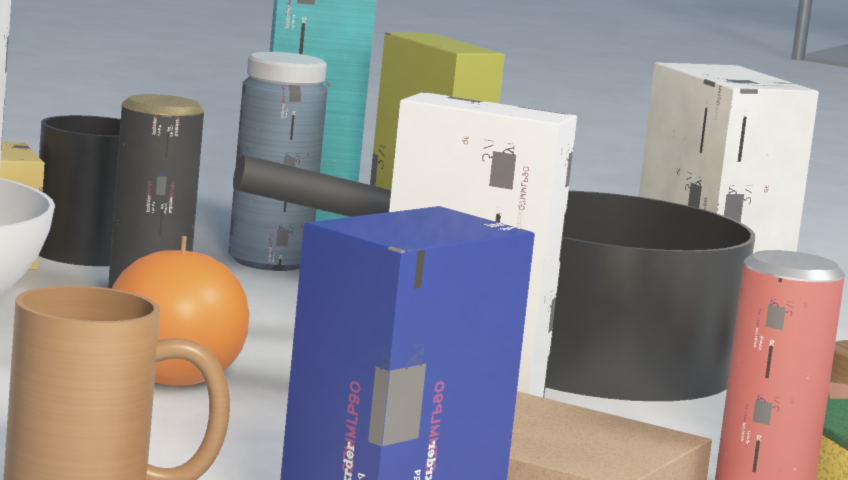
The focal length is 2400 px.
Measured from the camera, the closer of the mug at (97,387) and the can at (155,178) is the mug.
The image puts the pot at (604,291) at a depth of 1.4 m.
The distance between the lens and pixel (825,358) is 1.3 m.
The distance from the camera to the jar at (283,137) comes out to 1.7 m.
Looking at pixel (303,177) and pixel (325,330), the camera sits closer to pixel (325,330).
